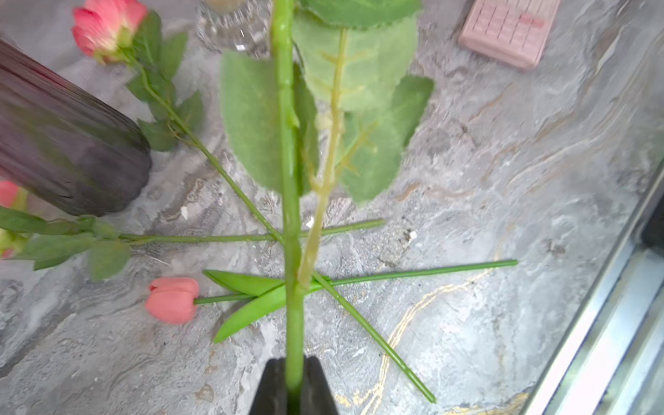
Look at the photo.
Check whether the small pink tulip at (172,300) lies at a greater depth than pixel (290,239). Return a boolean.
true
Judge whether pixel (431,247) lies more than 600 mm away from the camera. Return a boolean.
false
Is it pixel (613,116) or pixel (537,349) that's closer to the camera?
pixel (537,349)
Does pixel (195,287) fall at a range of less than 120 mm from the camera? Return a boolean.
false
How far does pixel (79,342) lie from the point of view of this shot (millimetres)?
259 mm
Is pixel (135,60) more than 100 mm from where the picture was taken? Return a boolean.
true
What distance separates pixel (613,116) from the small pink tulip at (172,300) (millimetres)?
452 mm
